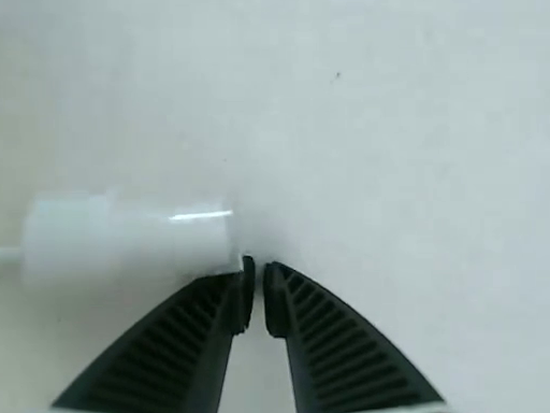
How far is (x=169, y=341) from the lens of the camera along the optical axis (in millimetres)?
100

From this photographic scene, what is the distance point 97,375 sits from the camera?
0.09m

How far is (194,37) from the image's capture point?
0.388ft

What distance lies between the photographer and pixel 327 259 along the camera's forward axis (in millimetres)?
139

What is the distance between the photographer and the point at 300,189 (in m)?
0.13

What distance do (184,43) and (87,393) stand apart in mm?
80

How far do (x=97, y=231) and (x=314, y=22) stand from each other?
76mm

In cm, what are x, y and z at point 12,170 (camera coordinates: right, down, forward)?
(-6.5, -0.9, 12.2)

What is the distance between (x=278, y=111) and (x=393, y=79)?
31mm

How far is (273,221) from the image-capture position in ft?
0.44

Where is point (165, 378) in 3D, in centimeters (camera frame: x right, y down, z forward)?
(-2.1, 3.3, 9.2)

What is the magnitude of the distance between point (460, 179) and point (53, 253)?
112 millimetres

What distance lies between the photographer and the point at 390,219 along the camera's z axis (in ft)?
0.45

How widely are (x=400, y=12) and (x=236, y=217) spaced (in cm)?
6.7

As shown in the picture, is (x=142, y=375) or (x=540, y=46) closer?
(x=142, y=375)

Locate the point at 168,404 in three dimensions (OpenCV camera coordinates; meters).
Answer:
(-0.019, 0.035, 0.086)

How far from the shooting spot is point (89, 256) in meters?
0.13

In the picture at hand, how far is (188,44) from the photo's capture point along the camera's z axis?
0.12 metres

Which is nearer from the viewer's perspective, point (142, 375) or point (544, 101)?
point (142, 375)

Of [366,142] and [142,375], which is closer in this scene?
[142,375]

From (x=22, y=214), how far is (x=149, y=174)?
0.110ft
